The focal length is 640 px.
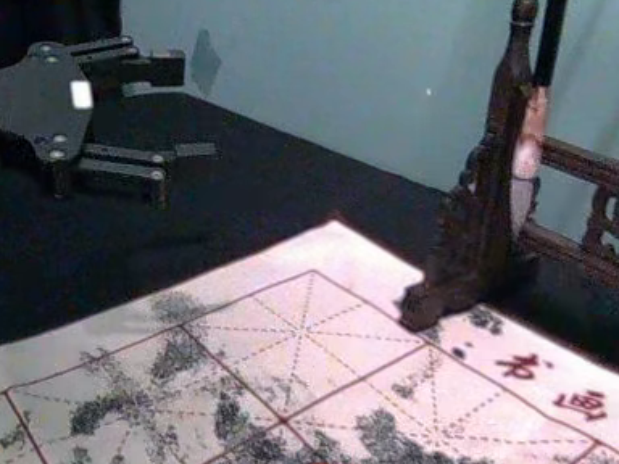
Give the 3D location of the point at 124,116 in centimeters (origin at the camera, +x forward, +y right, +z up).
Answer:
(70.1, -20.2, 12.5)

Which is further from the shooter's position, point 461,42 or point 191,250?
point 461,42

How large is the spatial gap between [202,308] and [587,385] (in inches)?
8.34

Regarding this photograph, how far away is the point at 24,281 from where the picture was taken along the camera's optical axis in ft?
1.304

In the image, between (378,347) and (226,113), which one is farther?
(226,113)

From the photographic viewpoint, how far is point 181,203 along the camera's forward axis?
0.502 metres

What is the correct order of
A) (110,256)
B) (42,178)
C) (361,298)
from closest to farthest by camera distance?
1. (42,178)
2. (361,298)
3. (110,256)

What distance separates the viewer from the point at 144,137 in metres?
0.639

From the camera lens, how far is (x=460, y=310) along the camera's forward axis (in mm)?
368

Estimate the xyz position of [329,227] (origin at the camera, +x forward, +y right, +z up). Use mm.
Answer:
(460, 14, 2)

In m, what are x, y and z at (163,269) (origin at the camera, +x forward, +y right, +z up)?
(0.412, -0.095, -0.025)

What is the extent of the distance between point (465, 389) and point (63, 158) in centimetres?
21.4

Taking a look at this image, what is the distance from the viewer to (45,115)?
0.925 feet

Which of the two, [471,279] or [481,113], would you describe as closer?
[471,279]

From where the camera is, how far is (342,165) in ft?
1.889

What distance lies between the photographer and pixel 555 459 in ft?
0.869

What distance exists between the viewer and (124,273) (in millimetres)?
407

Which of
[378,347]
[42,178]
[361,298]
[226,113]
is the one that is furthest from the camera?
[226,113]

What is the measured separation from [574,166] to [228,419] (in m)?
0.199

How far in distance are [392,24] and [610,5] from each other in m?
0.177

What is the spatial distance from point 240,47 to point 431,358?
0.458 metres

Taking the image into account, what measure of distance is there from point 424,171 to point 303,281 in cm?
18.5

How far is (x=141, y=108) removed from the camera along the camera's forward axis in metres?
0.729
